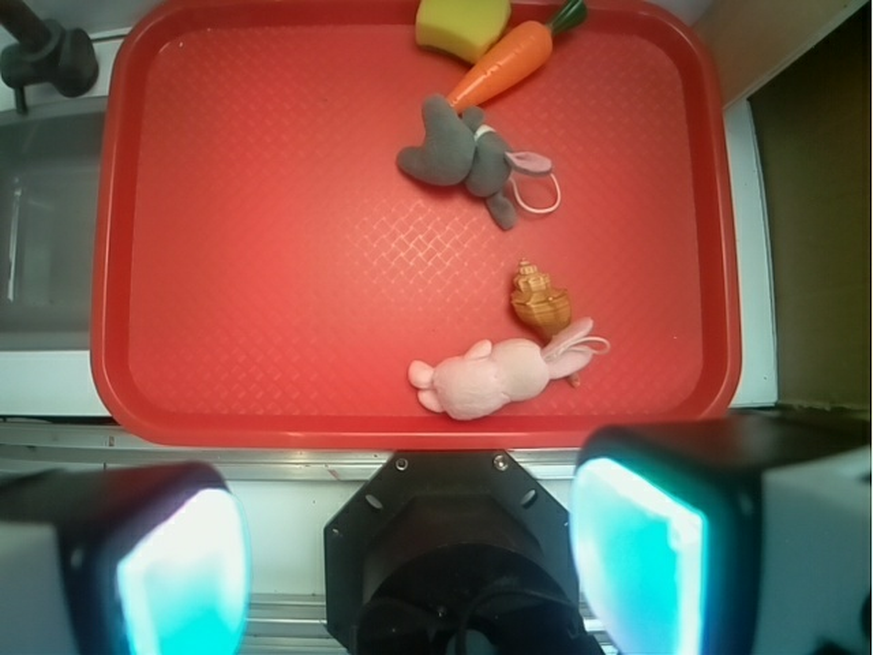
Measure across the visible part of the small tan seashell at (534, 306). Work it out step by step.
Real size ≈ 2.9 cm
Edge pixels: (520, 323), (552, 286)
Apparent size = √((552 - 520)² + (323 - 286)²) = 49 px
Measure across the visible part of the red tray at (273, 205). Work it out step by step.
Real size ≈ 40.6 cm
Edge pixels: (98, 225), (733, 225)
Apparent size = 733 - 98 = 635 px
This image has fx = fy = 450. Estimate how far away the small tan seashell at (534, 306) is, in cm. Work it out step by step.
Distance = focal length · real size / apparent size = 450 · 2.9 / 49 = 26.6 cm
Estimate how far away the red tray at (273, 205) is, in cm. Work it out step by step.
Distance = focal length · real size / apparent size = 450 · 40.6 / 635 = 28.8 cm
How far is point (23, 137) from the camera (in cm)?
28.8
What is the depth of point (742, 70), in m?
0.268
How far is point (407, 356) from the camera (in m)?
0.284
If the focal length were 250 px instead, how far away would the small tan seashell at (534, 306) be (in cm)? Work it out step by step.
Distance = focal length · real size / apparent size = 250 · 2.9 / 49 = 14.8 cm
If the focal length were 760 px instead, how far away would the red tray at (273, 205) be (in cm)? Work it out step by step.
Distance = focal length · real size / apparent size = 760 · 40.6 / 635 = 48.6 cm
